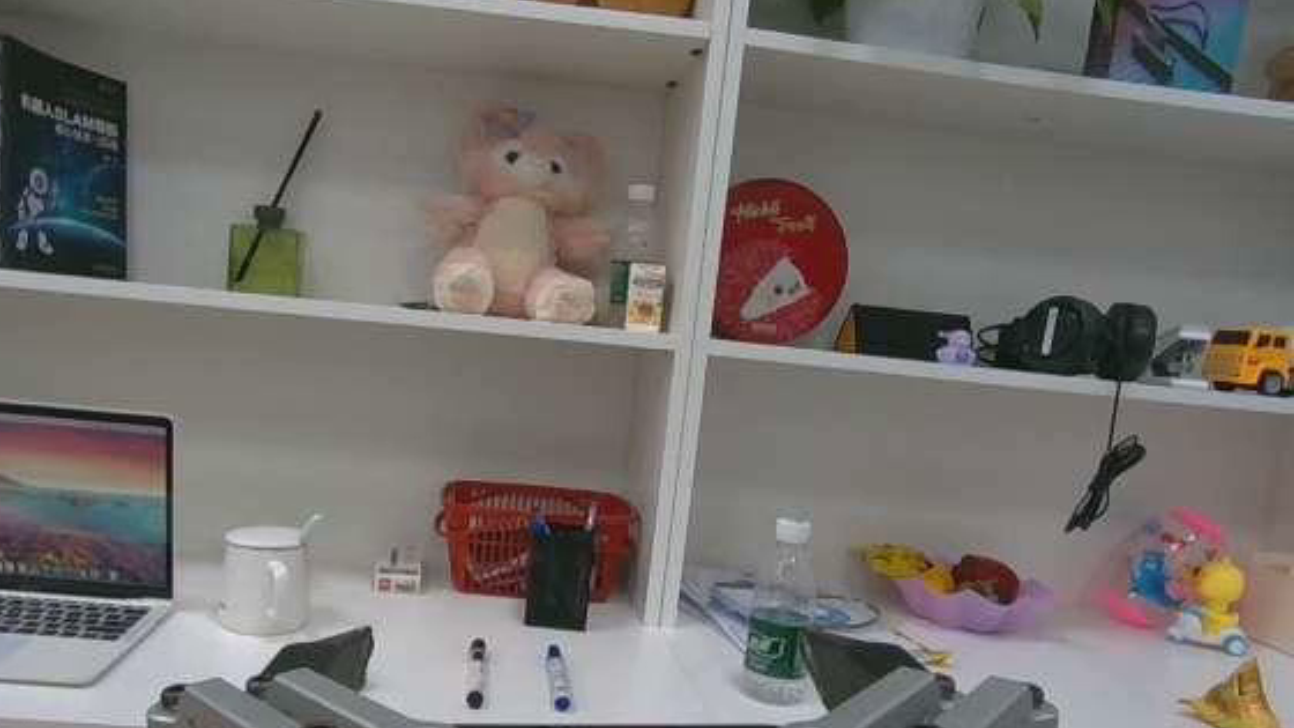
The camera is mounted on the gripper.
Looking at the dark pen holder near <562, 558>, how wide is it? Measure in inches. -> 2.7 inches
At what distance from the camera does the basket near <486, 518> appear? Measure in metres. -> 1.107 metres
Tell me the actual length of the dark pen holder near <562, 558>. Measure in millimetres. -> 116 millimetres
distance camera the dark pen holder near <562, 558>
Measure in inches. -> 40.3 inches
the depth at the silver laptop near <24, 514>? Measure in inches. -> 36.7 inches
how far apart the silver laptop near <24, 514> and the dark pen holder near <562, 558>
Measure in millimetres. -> 571 millimetres
